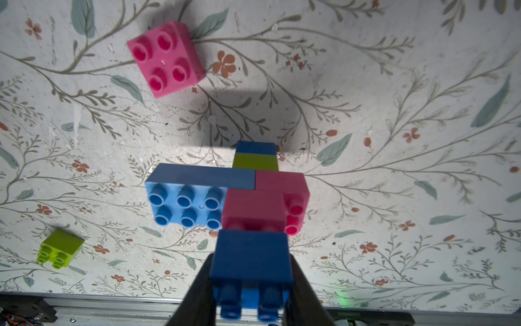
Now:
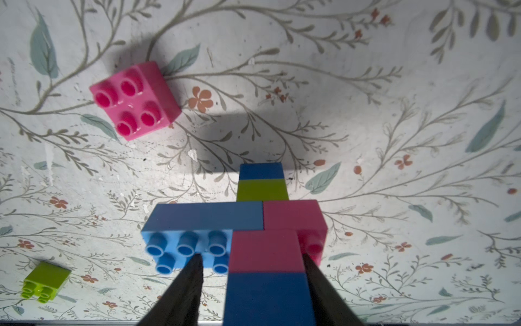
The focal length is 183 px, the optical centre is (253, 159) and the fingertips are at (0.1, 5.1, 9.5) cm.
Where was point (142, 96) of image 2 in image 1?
[175, 52]
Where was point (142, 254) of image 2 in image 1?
[154, 224]
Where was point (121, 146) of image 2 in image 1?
[145, 109]
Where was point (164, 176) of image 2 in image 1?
[183, 142]
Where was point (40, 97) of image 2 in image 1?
[75, 57]
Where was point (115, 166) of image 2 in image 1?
[138, 130]
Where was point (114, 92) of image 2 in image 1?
[149, 46]
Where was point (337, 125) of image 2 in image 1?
[351, 94]
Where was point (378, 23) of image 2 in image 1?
out of view
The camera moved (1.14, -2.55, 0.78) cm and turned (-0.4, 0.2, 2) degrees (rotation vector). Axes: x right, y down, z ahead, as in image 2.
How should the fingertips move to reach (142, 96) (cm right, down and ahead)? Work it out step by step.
In image 1: (175, 52)
Lens distortion: small, but non-square pixels can throw off triangulation
Depth ~ 9.8 cm
Right of the camera ~ -5.9 cm
Down from the camera ~ -3.2 cm
Offset = (right, down, depth) - fingertips = (-5.9, -3.2, 9.8) - (0.1, 5.1, 9.5) = (-6.0, -8.3, 0.3) cm
Between the fingers? no
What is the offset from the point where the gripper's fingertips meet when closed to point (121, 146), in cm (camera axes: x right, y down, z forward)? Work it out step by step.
In image 1: (145, 109)
Lens distortion: small, but non-square pixels can throw off triangulation
Depth ~ 13.4 cm
Right of the camera = (x - centre x) * depth / focal length = (121 - 253) * 13.4 / 183 = -9.7 cm
Down from the camera = (y - centre y) * depth / focal length = (146 - 159) * 13.4 / 183 = -1.0 cm
Offset = (right, down, depth) - fingertips = (-9.7, -1.0, 13.4) - (0.1, 5.1, 9.5) = (-9.8, -6.1, 3.9) cm
Between the fingers? no
